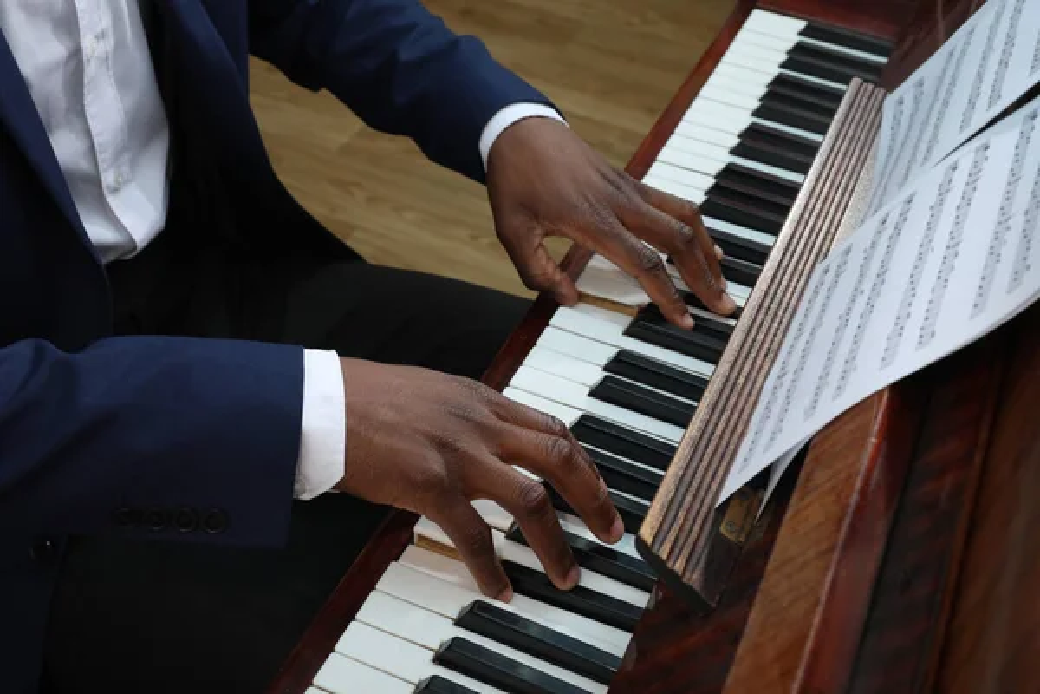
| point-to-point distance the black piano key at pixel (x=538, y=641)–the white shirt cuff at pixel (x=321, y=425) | 16.5 cm |
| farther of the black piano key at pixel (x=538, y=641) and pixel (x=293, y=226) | pixel (x=293, y=226) |
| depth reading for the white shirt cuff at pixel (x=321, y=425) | 101.4 cm |
